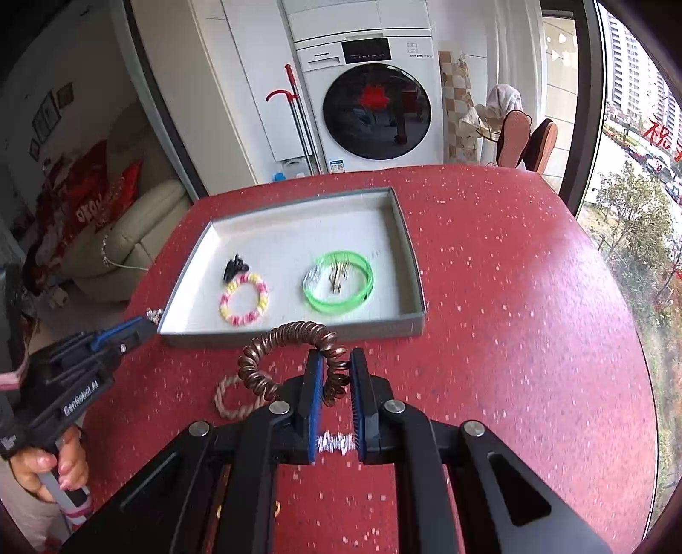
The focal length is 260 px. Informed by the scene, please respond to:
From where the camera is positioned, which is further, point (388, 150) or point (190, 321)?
point (388, 150)

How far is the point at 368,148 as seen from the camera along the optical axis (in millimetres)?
1135

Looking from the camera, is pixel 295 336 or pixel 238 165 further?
pixel 238 165

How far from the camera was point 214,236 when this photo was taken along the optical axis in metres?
0.39

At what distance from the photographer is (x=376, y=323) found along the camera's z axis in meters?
0.22

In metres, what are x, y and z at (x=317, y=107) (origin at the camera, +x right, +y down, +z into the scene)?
(-0.074, -0.846, 0.991)

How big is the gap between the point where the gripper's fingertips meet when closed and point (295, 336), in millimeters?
25

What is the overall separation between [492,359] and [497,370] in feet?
0.04

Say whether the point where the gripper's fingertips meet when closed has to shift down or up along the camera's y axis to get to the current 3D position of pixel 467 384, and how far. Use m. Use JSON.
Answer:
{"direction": "down", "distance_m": 0.044}

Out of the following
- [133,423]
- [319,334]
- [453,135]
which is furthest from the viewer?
[453,135]

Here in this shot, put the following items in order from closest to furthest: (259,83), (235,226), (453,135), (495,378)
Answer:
1. (495,378)
2. (235,226)
3. (259,83)
4. (453,135)

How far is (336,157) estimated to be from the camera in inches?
47.40

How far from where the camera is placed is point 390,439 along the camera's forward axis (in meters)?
0.06

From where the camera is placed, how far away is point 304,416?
0.231 feet

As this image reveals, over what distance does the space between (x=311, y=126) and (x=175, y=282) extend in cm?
104.0

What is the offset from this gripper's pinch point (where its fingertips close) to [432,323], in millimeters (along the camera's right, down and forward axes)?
(95, -5, 111)

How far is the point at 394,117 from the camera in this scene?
3.230 ft

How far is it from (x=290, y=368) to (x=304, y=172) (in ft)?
4.08

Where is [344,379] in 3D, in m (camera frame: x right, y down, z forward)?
(0.005, 0.040, 0.114)

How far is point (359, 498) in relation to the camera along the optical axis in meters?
0.16

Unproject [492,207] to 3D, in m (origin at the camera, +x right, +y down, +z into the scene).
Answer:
(0.238, -0.126, 0.329)

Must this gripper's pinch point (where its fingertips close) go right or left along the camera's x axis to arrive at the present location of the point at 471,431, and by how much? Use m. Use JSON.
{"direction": "right", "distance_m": 0.038}

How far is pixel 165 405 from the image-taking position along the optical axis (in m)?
0.23

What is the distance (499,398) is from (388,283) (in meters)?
0.16

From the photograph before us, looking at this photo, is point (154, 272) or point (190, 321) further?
point (154, 272)

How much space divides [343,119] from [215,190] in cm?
68.5

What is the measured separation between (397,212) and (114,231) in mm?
1103
